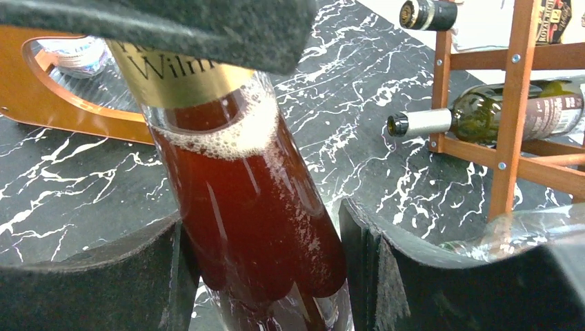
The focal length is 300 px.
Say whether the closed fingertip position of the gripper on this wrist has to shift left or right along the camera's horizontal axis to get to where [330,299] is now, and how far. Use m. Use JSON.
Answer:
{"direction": "right", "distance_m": 0.023}

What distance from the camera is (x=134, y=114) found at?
313 mm

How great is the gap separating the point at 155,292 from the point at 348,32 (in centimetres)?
53.0

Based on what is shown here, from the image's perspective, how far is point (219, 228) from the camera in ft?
0.302

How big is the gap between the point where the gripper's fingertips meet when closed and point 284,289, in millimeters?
49

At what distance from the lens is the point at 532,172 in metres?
0.280

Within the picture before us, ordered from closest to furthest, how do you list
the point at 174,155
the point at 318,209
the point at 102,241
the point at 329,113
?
the point at 174,155
the point at 318,209
the point at 102,241
the point at 329,113

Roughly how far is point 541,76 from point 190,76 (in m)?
0.452

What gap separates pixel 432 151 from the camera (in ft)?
1.317

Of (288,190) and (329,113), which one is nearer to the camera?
(288,190)

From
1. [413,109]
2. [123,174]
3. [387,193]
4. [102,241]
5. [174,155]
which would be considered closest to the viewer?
[174,155]

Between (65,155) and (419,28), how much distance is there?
39.8cm

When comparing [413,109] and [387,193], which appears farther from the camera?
[413,109]

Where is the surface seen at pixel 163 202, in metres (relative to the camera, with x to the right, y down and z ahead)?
(-0.135, 0.035, 0.312)

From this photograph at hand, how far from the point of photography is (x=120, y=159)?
0.328 metres

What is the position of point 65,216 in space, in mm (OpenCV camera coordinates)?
(-222, 46, 288)

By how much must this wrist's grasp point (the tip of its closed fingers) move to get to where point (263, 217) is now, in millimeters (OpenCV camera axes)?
(-1, -3, -57)

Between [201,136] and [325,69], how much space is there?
0.414 meters

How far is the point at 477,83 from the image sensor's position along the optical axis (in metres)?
0.501

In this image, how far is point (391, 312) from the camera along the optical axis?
76mm

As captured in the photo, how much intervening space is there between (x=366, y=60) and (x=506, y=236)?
0.332 metres

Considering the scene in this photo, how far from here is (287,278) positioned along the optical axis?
0.106 meters

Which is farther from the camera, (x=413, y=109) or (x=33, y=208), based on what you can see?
(x=413, y=109)

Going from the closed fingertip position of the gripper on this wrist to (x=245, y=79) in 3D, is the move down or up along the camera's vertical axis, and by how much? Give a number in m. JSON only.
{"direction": "up", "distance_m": 0.039}

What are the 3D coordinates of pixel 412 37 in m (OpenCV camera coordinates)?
(0.218, -0.240, 0.543)

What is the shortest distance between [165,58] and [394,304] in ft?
0.252

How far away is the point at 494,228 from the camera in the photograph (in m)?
0.275
